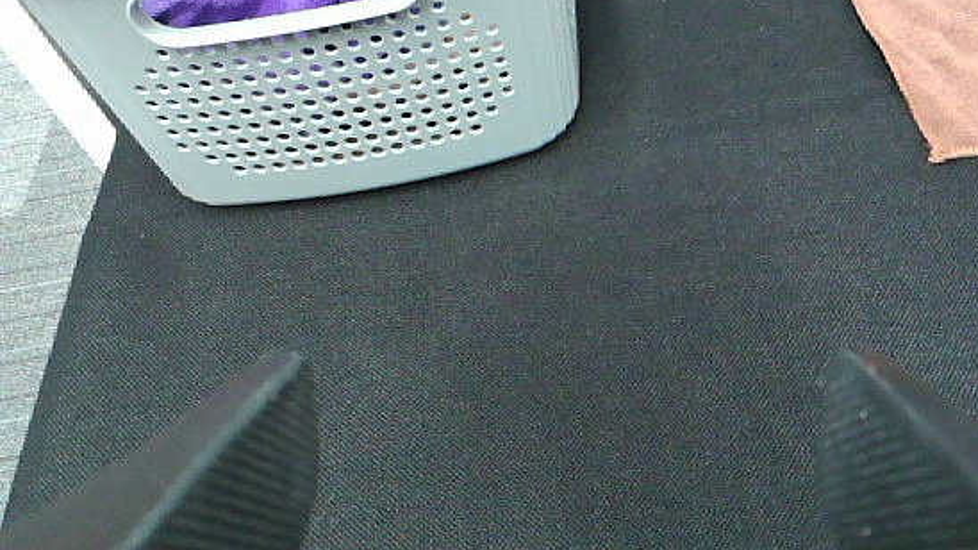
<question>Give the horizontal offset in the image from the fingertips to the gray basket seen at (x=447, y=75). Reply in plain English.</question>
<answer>The lateral move that lines the hand up with the gray basket seen at (x=447, y=75) is 52 mm left.</answer>
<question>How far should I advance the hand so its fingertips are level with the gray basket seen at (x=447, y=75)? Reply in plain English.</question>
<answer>The along-axis distance from the fingertips to the gray basket seen at (x=447, y=75) works out to 304 mm.</answer>
